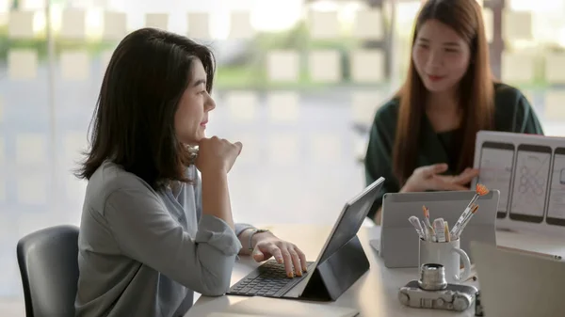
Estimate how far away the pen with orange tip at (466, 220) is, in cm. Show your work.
Endpoints: (477, 204), (455, 237)
Physical size ≈ 8.6 cm
Size in pixels = √((477 − 455)² + (237 − 204)²) = 40 px
Focal length ≈ 1590 px
Depth = focal length × physical size / size in pixels = 1590 × 8.6 / 40 = 341.9 cm
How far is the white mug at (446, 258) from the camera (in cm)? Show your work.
Endpoints: (418, 260), (470, 260)
Physical size ≈ 11.1 cm
Size in pixels = 470 − 418 = 52 px
Depth = focal length × physical size / size in pixels = 1590 × 11.1 / 52 = 339.4 cm
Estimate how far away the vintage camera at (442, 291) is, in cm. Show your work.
Endpoints: (400, 287), (475, 294)
Physical size ≈ 15.7 cm
Size in pixels = √((475 − 400)² + (294 − 287)²) = 75 px
Depth = focal length × physical size / size in pixels = 1590 × 15.7 / 75 = 332.8 cm
